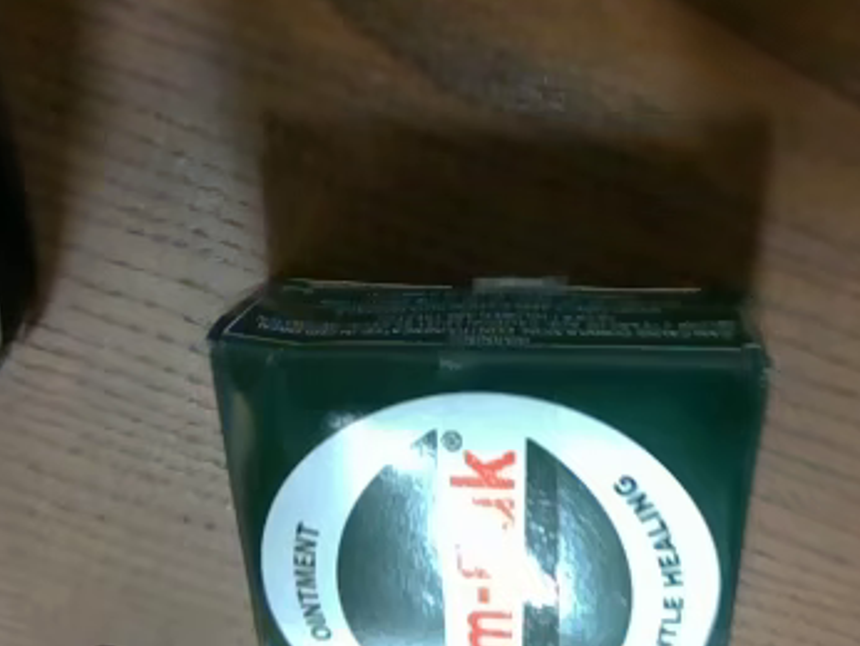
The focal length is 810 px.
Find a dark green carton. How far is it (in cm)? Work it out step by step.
Position in the image: (493, 438)
Opposite edges: (240, 517), (741, 530)
Size in the image = sqrt((741 - 240)^2 + (530 - 517)^2) = 501 px
Actual size ≈ 5.8 cm
Depth = focal length * actual size / size in the image = 810 * 5.8 / 501 = 9.4 cm
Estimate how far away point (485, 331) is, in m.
0.091
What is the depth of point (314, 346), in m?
0.087
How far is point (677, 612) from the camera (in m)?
0.097
